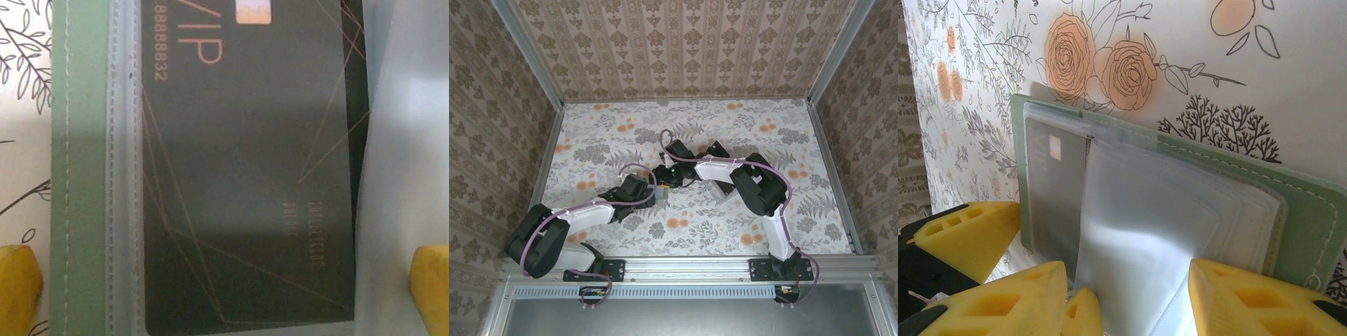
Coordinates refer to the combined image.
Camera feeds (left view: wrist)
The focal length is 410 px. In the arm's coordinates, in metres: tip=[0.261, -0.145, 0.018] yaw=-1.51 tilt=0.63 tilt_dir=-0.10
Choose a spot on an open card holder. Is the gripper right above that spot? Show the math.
Open card holder: pixel (82, 175)
Going straight down, the gripper lands at: (238, 261)
Error right in the image: about -0.036 m
Error up in the image: about 0.020 m
Image right, in the arm's axes = (cos(yaw), sin(yaw)) = (cos(-1.51), sin(-1.51)) = (0.061, -0.998)
Image up, in the arm's axes = (-sin(yaw), cos(yaw)) = (0.998, 0.061)
Move = error right * image right + error up * image up = -0.036 * (0.061, -0.998) + 0.020 * (0.998, 0.061) = (0.018, 0.037) m
Goal = tip + move = (0.261, -0.145) + (0.018, 0.037) = (0.279, -0.108) m
Distance to move = sqrt(0.018^2 + 0.037^2) = 0.041 m
Lined up (within 0.02 m)? 0.041 >= 0.02, so no
